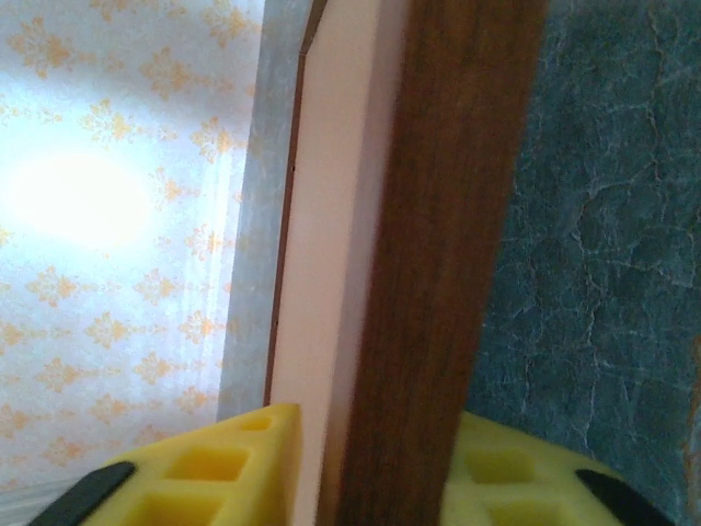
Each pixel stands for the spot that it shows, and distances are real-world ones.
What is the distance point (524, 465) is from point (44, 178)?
59.5 centimetres

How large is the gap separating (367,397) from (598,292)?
0.124 meters

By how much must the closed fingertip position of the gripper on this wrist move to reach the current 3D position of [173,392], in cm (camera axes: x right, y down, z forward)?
(-28.0, 17.4, 60.2)

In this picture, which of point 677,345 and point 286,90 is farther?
point 286,90

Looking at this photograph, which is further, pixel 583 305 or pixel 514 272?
pixel 514 272

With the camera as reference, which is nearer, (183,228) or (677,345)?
(677,345)

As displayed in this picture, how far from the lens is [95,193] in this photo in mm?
531

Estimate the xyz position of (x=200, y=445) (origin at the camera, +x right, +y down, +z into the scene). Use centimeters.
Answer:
(-2.4, 3.1, 7.2)

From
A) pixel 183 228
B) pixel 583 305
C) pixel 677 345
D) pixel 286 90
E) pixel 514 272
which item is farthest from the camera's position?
pixel 183 228

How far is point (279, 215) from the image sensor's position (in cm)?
42.7

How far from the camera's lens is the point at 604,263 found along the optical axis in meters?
0.141

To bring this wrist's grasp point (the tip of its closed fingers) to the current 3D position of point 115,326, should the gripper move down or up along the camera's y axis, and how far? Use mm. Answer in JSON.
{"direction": "down", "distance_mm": 54}

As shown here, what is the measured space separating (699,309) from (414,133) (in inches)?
4.66

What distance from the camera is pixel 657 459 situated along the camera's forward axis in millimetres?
125

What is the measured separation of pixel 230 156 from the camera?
1.890 feet

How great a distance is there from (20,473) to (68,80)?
0.579 metres

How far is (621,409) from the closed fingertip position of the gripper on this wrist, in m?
0.096

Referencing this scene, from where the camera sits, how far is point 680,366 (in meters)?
0.121

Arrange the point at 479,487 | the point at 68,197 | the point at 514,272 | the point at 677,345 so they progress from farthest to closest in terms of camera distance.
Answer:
the point at 68,197 > the point at 514,272 > the point at 677,345 > the point at 479,487

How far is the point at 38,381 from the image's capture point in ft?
1.968

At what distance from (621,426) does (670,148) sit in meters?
0.086

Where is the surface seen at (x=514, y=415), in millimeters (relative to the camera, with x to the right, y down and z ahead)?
(68, 61, 172)

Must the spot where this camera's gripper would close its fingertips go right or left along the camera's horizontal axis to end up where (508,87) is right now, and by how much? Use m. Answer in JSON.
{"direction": "right", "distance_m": 0.016}

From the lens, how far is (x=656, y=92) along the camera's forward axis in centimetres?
12.8

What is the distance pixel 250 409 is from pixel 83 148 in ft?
1.211

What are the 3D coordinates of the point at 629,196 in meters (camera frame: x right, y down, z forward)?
(0.089, -0.021, 0.134)

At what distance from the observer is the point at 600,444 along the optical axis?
0.140 m
